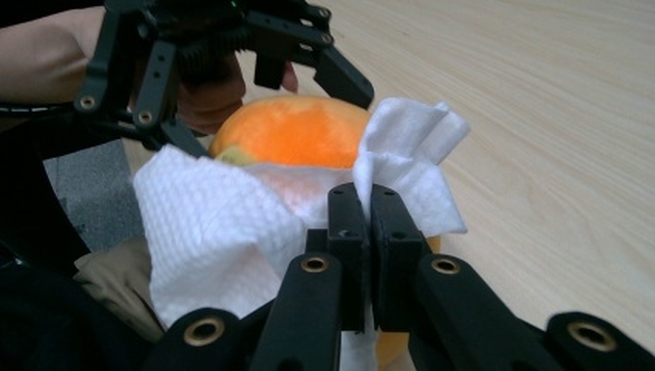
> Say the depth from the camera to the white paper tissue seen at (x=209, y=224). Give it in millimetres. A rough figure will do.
92 mm
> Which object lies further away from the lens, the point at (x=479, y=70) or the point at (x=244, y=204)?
the point at (x=479, y=70)
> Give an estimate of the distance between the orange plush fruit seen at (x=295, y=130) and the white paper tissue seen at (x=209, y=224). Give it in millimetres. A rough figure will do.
61 mm
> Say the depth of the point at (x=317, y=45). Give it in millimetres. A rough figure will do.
190 mm
